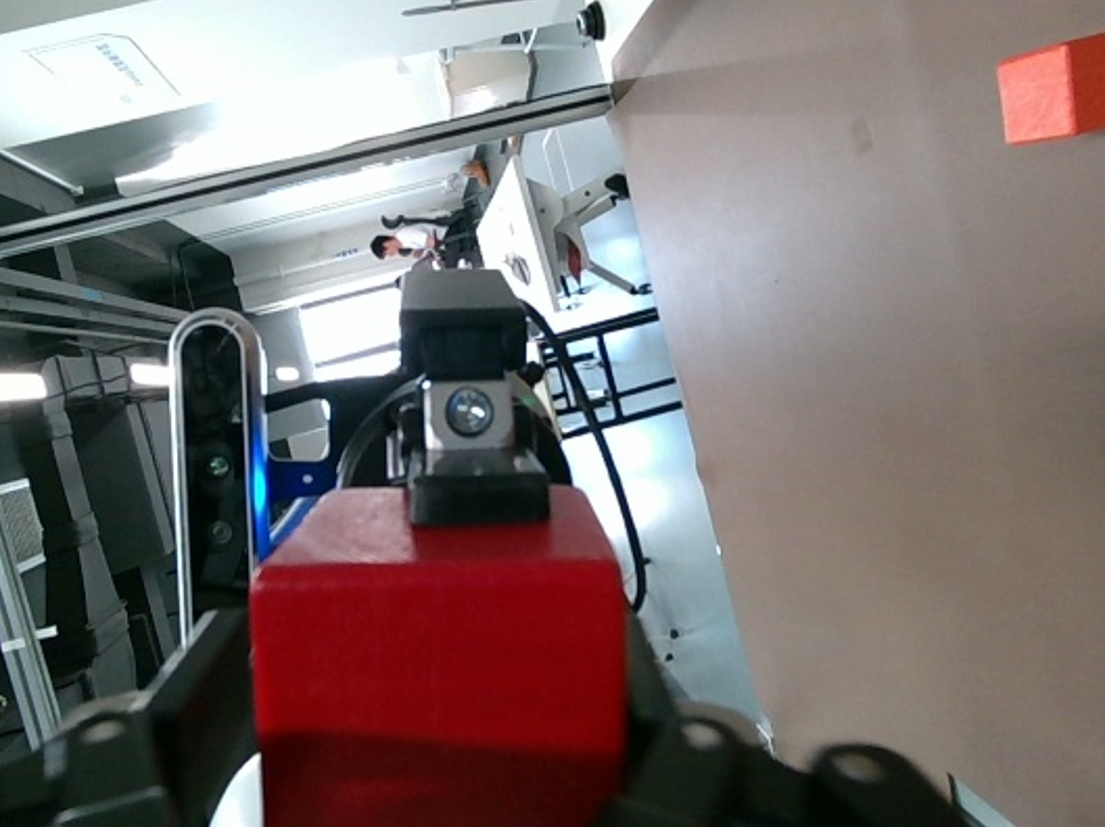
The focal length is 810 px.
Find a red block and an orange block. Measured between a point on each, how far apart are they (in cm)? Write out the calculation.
Red block: pixel (437, 667), depth: about 11.6 cm
Orange block: pixel (1072, 80), depth: about 42.2 cm
Gap in the image plane: about 37.0 cm
Depth gap = 42.2 - 11.6 = 30.6 cm
Total distance = sqrt(gap in the image plane^2 + depth gap^2) = sqrt(37.0^2 + 30.6^2) = 48.0 cm
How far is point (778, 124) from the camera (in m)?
0.836
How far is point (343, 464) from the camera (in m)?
0.237
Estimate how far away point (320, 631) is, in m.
0.115
